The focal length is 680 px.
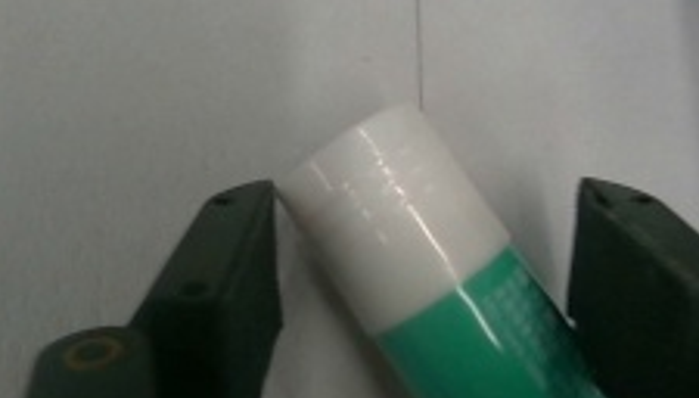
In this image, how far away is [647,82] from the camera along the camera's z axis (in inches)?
4.78

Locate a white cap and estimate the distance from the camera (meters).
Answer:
(439,290), 0.090 meters

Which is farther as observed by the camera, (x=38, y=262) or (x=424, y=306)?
(x=38, y=262)

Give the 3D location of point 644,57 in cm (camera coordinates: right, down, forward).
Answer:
(5.4, -2.6, 12.2)

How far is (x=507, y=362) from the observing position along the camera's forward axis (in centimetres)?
8.9

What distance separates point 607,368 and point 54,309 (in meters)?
0.086

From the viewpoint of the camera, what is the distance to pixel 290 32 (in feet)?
0.390

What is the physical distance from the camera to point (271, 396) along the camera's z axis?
0.111 meters

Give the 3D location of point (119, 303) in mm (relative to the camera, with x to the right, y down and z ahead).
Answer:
(-38, 17, 111)

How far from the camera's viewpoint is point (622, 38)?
0.401 feet

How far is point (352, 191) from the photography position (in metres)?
0.093

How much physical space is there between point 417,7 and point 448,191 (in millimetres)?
44

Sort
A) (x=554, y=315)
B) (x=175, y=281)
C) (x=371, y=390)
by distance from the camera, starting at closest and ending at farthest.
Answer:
(x=175, y=281)
(x=554, y=315)
(x=371, y=390)

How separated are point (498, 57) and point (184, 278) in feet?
0.245

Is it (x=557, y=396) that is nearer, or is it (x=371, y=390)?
(x=557, y=396)

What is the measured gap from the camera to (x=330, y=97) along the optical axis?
11.8 centimetres

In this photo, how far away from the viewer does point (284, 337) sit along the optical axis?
112 millimetres

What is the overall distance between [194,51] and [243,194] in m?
0.037
